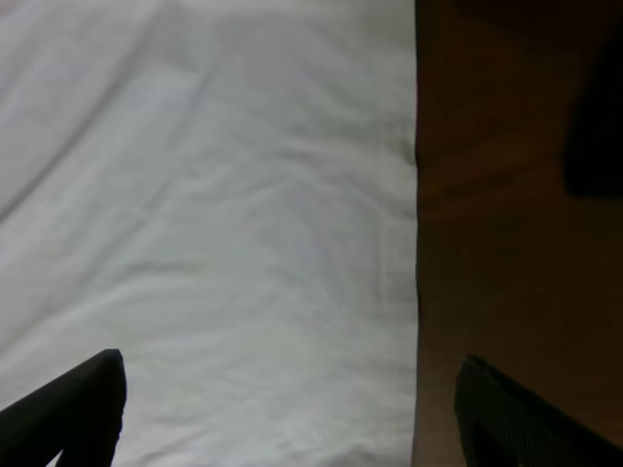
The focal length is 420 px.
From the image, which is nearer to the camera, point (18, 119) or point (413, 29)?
point (413, 29)

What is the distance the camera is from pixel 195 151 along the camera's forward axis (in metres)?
0.248

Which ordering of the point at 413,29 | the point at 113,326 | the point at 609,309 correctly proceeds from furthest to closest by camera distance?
the point at 113,326 → the point at 609,309 → the point at 413,29

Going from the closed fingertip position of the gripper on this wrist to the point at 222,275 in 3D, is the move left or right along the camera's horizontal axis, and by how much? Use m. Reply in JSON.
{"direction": "left", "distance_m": 0.052}

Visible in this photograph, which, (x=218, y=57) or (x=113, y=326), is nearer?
(x=218, y=57)

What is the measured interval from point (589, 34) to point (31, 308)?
377 mm

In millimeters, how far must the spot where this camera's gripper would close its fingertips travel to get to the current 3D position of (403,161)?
169

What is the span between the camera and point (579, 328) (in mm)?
248

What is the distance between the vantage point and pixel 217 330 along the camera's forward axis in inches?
10.84

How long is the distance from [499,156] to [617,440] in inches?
7.47

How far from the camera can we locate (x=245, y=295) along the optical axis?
0.267 m

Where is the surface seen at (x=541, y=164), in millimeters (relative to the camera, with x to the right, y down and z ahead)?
(122, -37, 229)

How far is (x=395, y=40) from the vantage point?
0.727ft

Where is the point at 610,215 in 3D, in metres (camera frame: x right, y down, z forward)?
(0.160, -0.009, 0.231)

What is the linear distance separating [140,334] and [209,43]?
19.3cm

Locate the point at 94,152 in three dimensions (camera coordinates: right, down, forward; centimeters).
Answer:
(-13.6, -5.1, 25.5)

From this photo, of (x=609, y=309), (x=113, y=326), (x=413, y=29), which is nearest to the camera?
(x=413, y=29)

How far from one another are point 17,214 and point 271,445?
0.771 feet

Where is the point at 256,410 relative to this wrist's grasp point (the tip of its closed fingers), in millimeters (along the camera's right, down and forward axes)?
(-33, 87, 192)

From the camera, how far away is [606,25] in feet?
0.689

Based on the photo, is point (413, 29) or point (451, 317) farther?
point (451, 317)

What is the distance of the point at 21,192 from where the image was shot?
0.879ft

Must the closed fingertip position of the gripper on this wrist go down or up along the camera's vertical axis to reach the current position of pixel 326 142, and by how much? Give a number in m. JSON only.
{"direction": "up", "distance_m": 0.086}

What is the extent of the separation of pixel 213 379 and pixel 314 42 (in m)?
0.222

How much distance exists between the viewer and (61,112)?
25.2cm

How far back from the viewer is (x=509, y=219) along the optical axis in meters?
0.238

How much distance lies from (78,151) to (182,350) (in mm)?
147
